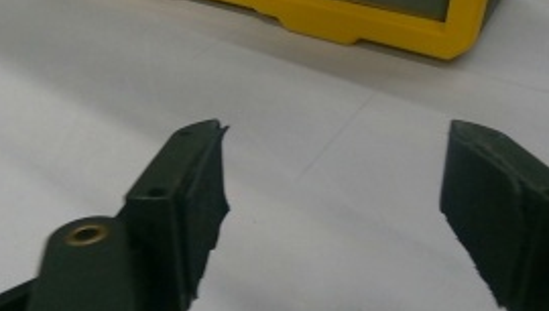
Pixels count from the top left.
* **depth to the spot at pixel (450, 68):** 0.268 meters.
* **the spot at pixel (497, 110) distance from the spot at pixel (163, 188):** 0.213 meters.
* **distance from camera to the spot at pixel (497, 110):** 0.233 meters.
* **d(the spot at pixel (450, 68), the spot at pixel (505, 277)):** 0.213 meters.
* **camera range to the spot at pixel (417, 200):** 0.189 meters.
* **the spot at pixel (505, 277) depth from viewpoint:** 0.081 meters.
